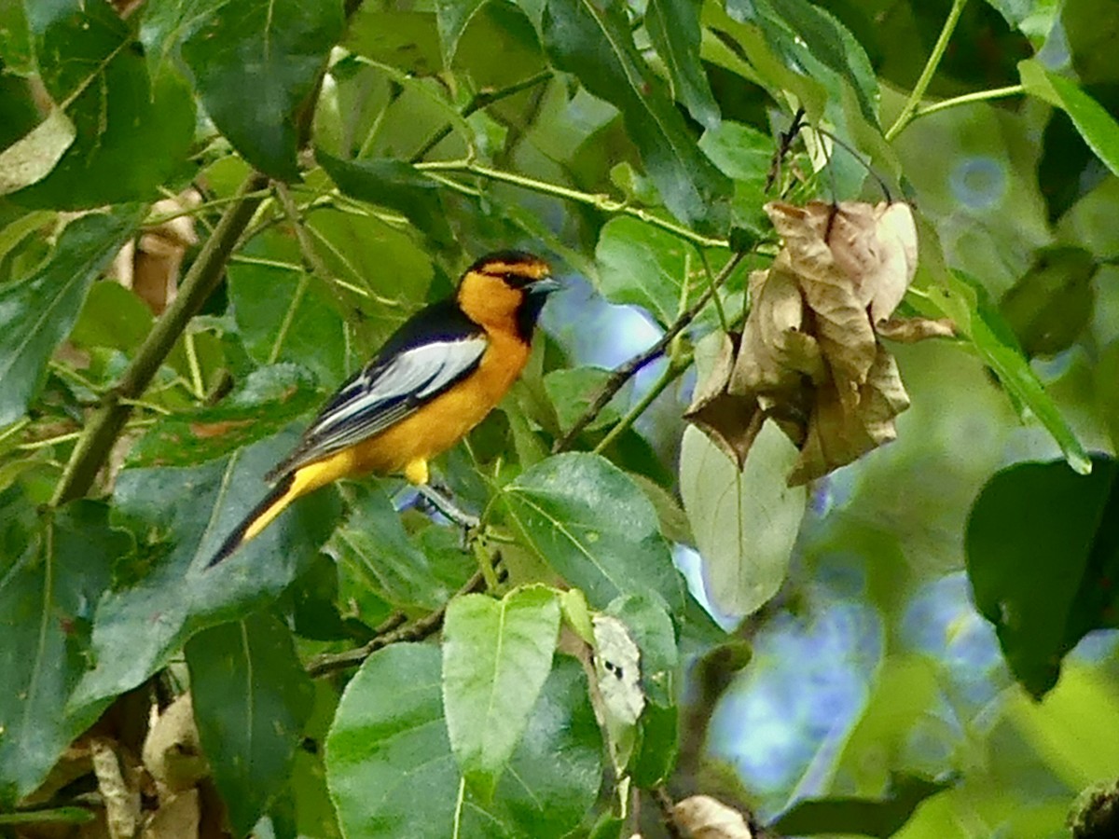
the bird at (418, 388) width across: 0.054m
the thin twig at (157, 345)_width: 0.010m
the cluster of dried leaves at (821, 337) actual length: 0.099m
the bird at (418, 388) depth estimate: 1.238m
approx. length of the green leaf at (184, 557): 0.121m
